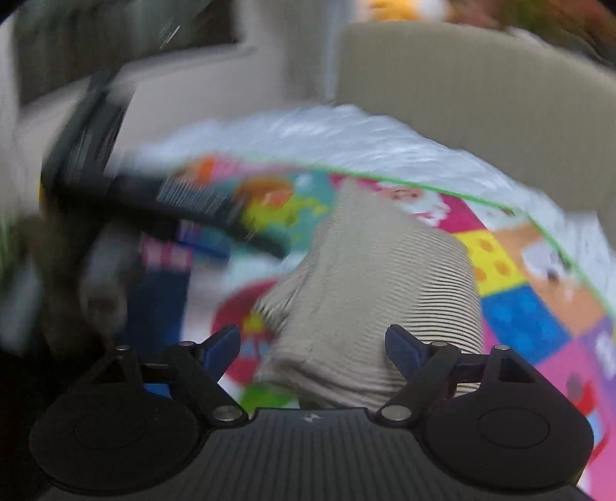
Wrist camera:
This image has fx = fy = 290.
Relative to the camera, point x=121, y=183 sits at a depth of 4.9 inches.
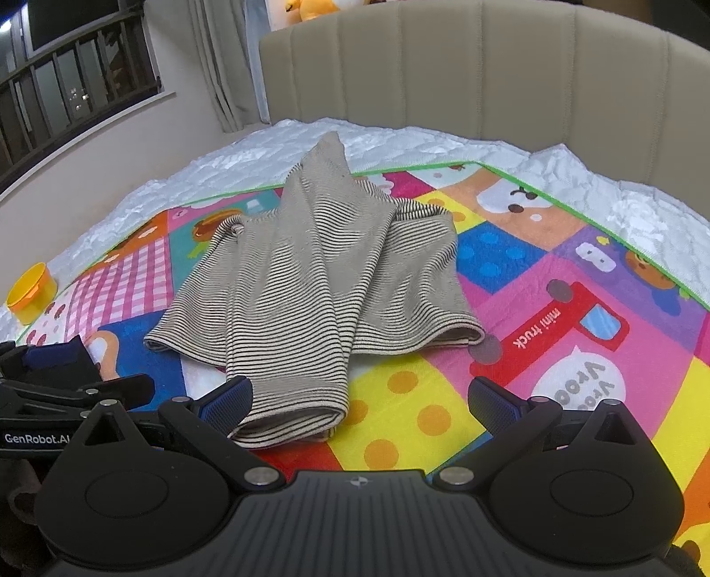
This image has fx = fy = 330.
Relative to the camera, point x=230, y=66 sits at a depth of 51.1 inches.
